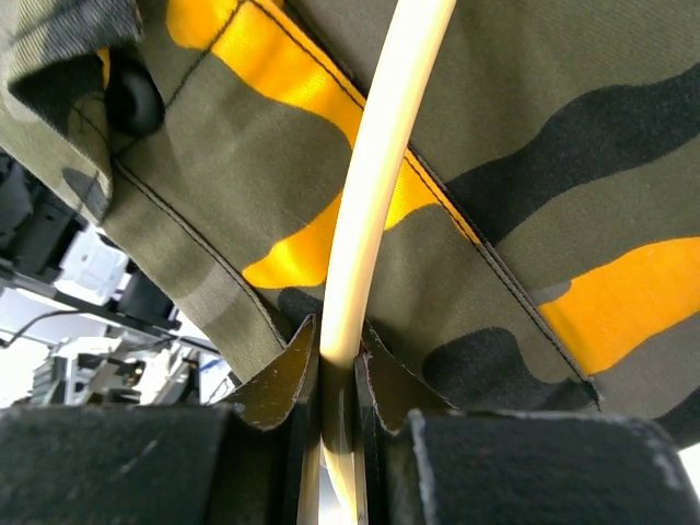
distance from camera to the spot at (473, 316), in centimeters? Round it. 16
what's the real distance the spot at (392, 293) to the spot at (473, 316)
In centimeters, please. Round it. 3
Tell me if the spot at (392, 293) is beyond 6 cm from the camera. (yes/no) yes
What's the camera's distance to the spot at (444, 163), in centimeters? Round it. 14
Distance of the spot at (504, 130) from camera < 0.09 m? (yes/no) no
